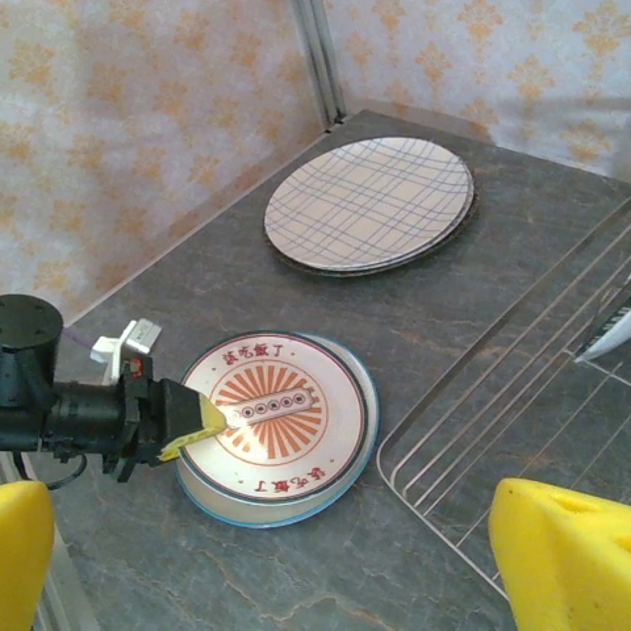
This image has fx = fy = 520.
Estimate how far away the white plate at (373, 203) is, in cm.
63.1
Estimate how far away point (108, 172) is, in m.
0.734
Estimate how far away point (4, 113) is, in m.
0.623
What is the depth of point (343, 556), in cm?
41.0
